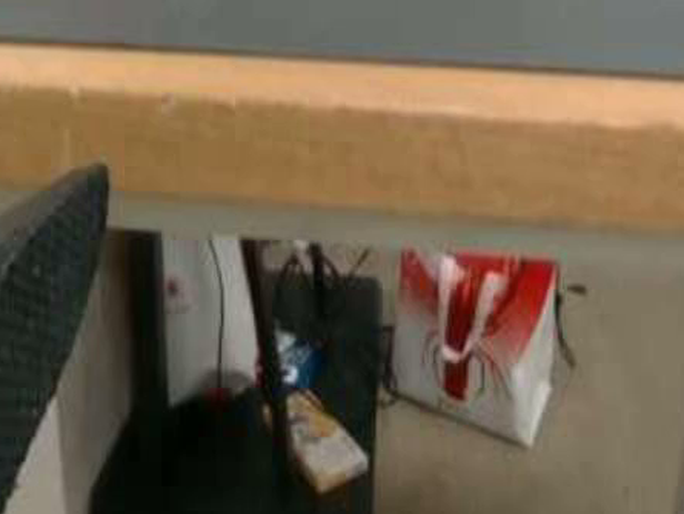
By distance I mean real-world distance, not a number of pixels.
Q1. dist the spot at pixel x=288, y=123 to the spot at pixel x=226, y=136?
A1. roughly 0.6 inches

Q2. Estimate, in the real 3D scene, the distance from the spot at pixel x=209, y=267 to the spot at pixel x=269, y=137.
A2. roughly 40.8 inches

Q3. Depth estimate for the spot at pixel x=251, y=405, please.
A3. roughly 52.6 inches

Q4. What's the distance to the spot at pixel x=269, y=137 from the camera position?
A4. roughly 7.2 inches

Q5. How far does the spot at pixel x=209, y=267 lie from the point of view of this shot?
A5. roughly 47.3 inches

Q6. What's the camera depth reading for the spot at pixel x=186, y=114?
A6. roughly 7.2 inches

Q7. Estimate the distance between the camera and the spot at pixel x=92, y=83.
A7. roughly 7.3 inches

